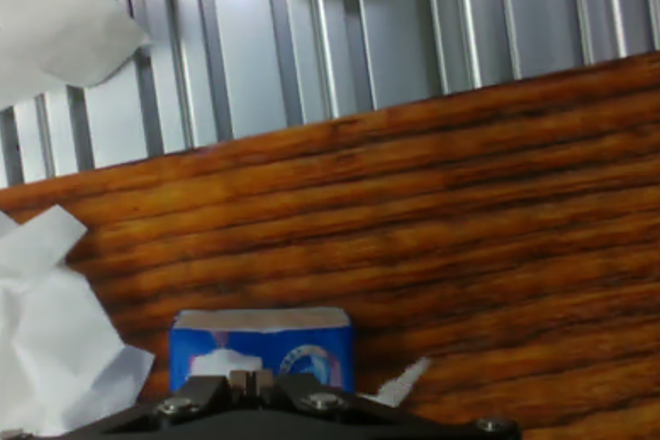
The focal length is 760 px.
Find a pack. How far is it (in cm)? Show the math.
Pixel: (263, 337)
Endpoints: (168, 349), (352, 349)
Apparent size = 352 − 168 = 184 px
Real size ≈ 9.1 cm
Distance from the camera = focal length × real size ÷ apparent size = 760 × 9.1 ÷ 184 = 37.6 cm
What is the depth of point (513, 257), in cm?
42.2
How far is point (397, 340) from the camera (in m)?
0.423
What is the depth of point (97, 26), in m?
0.382
